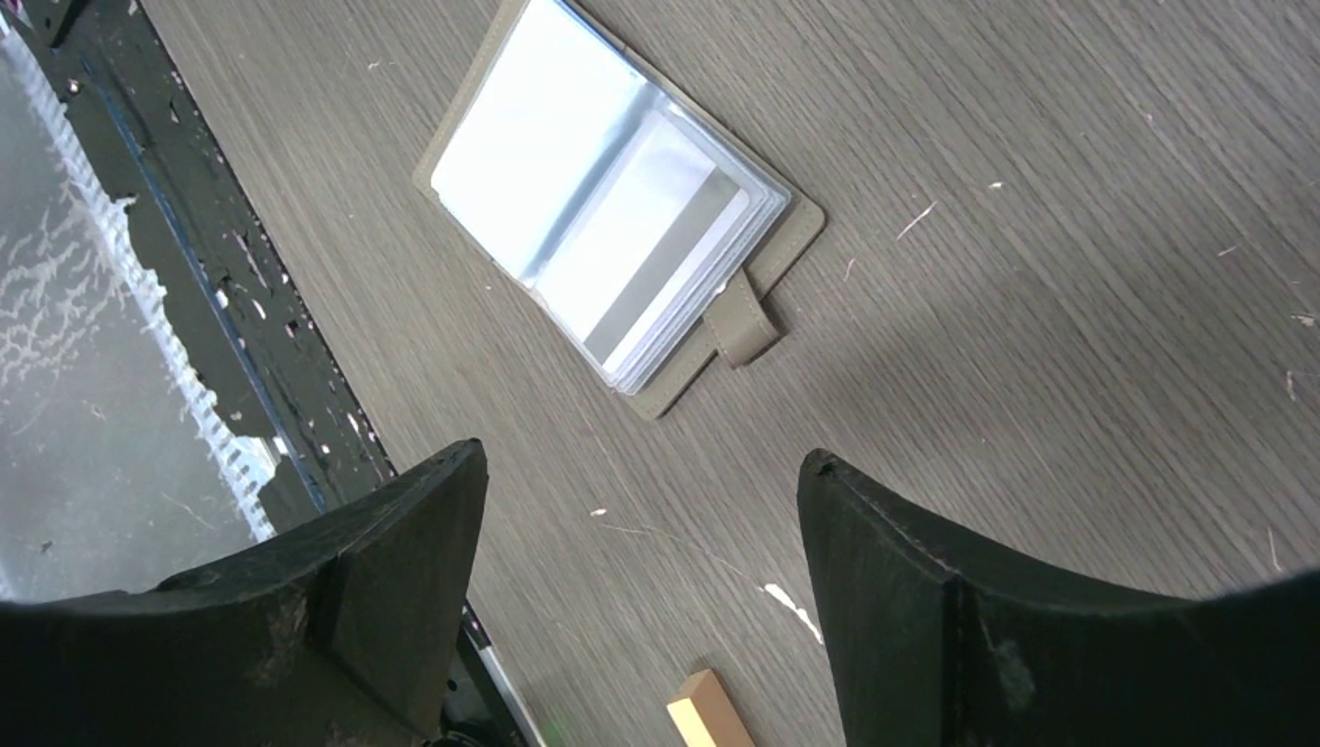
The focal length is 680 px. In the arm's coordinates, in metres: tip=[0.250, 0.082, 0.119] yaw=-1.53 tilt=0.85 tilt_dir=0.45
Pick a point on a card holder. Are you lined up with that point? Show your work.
Card holder: at (735, 333)
Spot straight below the gripper: (767, 400)
Offset right in the image ~ -0.009 m
Offset up in the image ~ 0.025 m
Image right, in the arm's axes = (cos(yaw), sin(yaw)) = (cos(-1.53), sin(-1.53)) = (0.041, -0.999)
Image up, in the arm's axes = (-sin(yaw), cos(yaw)) = (0.999, 0.041)
Move = offset right * image right + offset up * image up = -0.009 * (0.041, -0.999) + 0.025 * (0.999, 0.041) = (0.025, 0.010) m
Goal = tip + move = (0.250, 0.082) + (0.025, 0.010) = (0.275, 0.092) m
Length of the move = sqrt(0.025**2 + 0.010**2) = 0.027 m
Lined up (within 0.02 m)? 0.027 >= 0.02, so no
